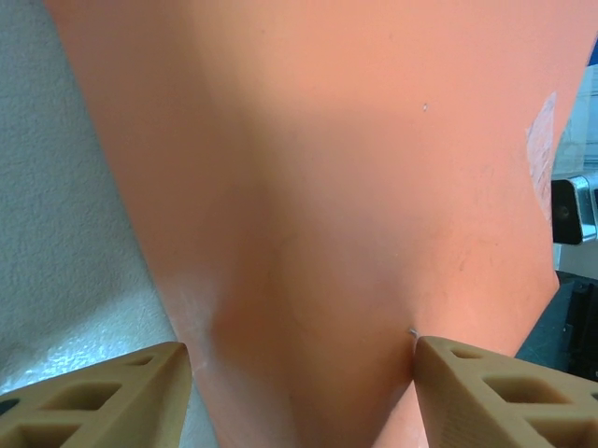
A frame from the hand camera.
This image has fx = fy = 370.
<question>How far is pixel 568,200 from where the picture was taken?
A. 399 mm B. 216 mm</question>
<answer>B. 216 mm</answer>
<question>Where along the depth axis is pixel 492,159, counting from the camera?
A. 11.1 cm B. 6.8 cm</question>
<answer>A. 11.1 cm</answer>
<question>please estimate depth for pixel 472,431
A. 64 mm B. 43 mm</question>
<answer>A. 64 mm</answer>
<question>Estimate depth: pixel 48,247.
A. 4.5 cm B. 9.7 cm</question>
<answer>B. 9.7 cm</answer>
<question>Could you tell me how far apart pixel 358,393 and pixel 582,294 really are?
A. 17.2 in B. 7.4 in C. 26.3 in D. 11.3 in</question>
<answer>B. 7.4 in</answer>
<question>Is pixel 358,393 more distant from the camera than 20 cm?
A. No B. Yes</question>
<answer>A. No</answer>
